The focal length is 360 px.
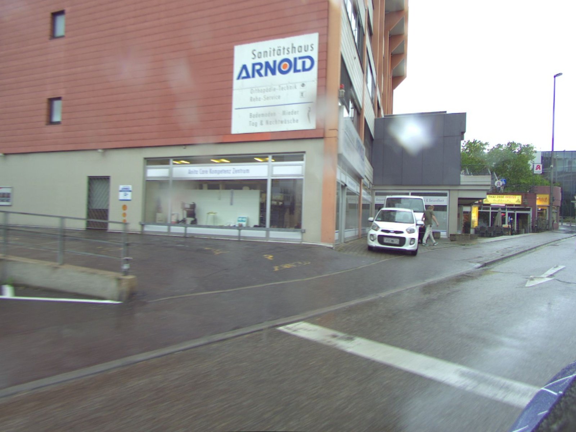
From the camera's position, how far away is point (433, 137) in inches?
949

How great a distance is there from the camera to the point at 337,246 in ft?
38.9

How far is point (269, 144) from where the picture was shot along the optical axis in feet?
39.3

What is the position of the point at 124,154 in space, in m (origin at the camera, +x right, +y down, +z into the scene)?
(-6.57, -2.35, 13.91)

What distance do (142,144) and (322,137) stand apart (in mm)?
7038

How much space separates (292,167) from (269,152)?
0.98 meters

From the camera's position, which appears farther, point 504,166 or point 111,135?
point 504,166

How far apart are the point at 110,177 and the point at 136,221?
2.19m

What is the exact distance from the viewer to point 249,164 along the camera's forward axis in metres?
12.3

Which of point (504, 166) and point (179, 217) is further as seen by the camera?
point (504, 166)

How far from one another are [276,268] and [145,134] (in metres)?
8.48

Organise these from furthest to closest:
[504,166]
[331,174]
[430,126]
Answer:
[504,166]
[430,126]
[331,174]

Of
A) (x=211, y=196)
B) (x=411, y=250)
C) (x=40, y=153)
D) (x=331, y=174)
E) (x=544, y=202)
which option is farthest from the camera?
(x=544, y=202)

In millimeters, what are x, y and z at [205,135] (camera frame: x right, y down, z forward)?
(-2980, -2793, 12676)

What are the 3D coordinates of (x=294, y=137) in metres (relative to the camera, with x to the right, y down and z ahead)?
(0.21, -2.46, 11.70)

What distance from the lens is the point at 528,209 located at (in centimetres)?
3367

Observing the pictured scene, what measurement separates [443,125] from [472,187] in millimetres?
4274

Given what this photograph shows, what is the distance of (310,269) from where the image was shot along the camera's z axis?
8.56 metres

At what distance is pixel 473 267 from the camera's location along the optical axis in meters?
10.2

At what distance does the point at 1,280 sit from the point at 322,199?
8.36m

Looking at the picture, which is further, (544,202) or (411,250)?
(544,202)

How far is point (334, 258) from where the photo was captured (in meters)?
9.81

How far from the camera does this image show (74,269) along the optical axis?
6057 millimetres
